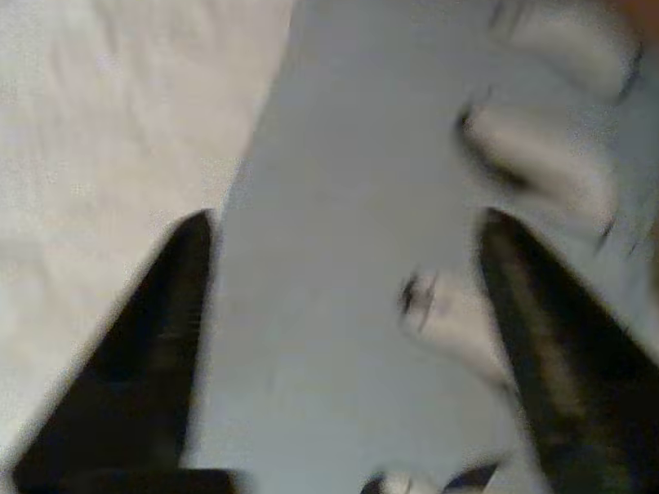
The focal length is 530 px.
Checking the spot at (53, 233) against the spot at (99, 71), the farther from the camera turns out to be the spot at (99, 71).
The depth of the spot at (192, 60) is 0.662 metres.
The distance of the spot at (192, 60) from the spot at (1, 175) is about 0.291 metres.
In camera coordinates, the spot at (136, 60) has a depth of 0.687 metres.
